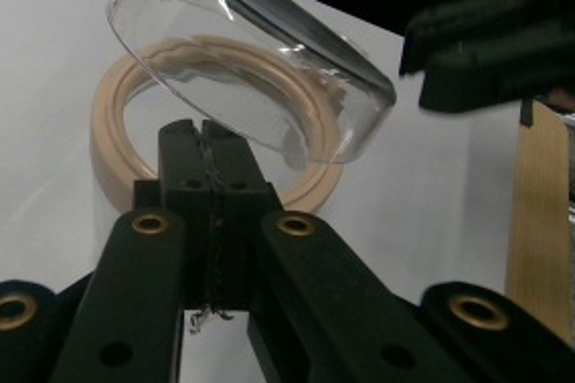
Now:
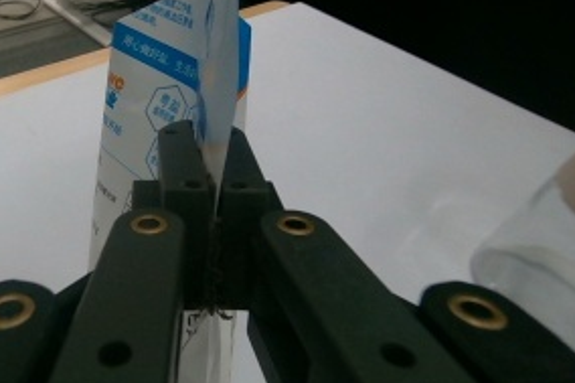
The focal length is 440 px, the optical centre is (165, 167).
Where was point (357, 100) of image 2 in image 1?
[21, 4]
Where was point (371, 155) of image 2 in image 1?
[10, 87]
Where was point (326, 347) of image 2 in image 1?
on the gripper
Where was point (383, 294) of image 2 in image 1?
on the gripper
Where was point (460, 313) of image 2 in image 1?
on the gripper
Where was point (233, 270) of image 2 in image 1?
on the gripper
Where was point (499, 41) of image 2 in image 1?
out of view
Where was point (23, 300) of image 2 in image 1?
on the gripper
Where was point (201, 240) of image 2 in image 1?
on the gripper
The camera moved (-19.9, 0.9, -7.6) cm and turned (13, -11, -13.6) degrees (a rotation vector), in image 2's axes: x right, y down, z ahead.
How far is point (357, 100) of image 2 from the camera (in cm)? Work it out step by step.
Same point in image 1: (21, 4)
Lens distortion: small
Corrected for the turn = (21, 4) rotated by (-13, 11, 13.6) degrees = (142, 97)
Shift in x = 142 - 357 = -215 px
Pixels from centre = 142 - 165 = -23 px
Depth = (focal length * move right - pixels from centre * move ahead) / shift = (440 * (-19.9) - (-23) * (-7.6)) / (-215) = (-8756 - 174.8) / (-215) = -8930.8 / (-215) = 41.5 cm
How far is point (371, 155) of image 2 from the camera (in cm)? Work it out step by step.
Same point in image 1: (10, 87)
Lens distortion: small
Corrected for the turn = (10, 87) rotated by (-13, 11, 13.6) degrees = (112, 166)
Shift in x = 112 - 371 = -259 px
Pixels from centre = 112 - 165 = -53 px
Depth = (focal length * move right - pixels from centre * move ahead) / shift = (440 * (-19.9) - (-53) * (-7.6)) / (-259) = (-8756 - 402.8) / (-259) = -9158.8 / (-259) = 35.4 cm
